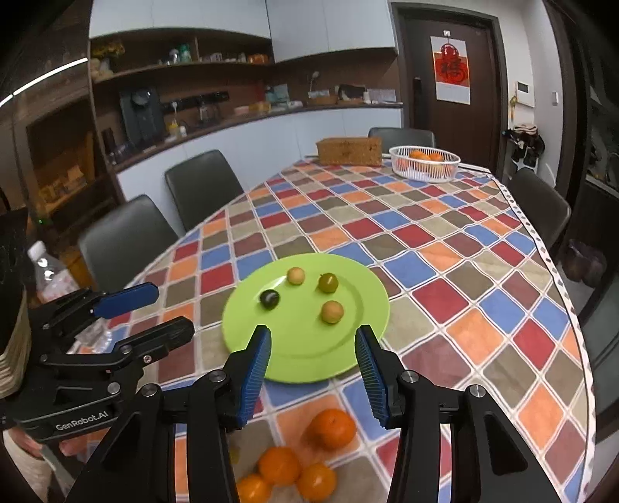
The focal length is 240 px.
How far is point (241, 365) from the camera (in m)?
0.087
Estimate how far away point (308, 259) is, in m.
0.385
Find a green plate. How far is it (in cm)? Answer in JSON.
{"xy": [310, 350], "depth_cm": 26.8}
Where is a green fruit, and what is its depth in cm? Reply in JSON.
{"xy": [327, 283], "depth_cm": 32.8}
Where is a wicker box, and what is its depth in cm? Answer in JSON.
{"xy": [334, 151], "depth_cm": 86.3}
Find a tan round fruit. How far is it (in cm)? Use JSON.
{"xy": [332, 311], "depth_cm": 28.5}
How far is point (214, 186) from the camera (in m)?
1.067
